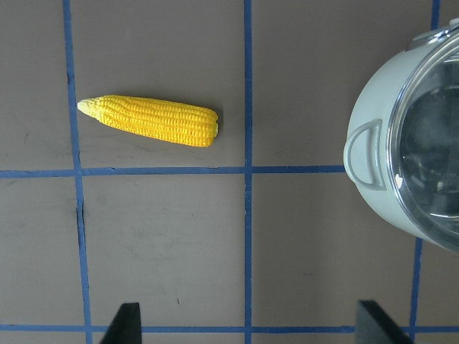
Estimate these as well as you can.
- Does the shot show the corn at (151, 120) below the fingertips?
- No
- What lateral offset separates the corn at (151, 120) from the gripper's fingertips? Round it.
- Left 4in
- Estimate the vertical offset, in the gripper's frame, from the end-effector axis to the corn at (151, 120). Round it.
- Up 4in
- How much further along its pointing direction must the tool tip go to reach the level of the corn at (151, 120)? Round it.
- 11in
